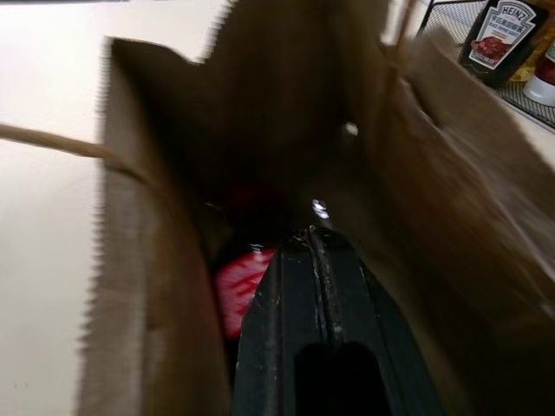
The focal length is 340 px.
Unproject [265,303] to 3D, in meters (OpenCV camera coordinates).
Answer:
(-0.001, 0.018, 0.065)

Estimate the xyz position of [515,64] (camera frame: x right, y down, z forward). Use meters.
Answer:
(0.283, -0.168, 0.394)

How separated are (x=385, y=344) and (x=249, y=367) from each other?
0.02 meters

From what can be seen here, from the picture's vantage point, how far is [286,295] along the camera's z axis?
0.209 ft

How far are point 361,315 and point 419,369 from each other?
13 millimetres

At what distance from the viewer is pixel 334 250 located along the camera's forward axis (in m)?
0.07

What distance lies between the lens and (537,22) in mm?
364

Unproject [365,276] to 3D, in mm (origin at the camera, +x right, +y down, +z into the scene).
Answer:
(19, 14, 70)

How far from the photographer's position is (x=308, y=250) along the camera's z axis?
0.07 metres

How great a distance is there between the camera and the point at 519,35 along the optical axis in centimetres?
37.6

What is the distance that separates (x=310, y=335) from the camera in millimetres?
59

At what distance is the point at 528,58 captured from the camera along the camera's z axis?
0.39 metres

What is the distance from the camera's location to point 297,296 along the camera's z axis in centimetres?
6.4

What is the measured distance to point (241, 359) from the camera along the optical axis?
60mm
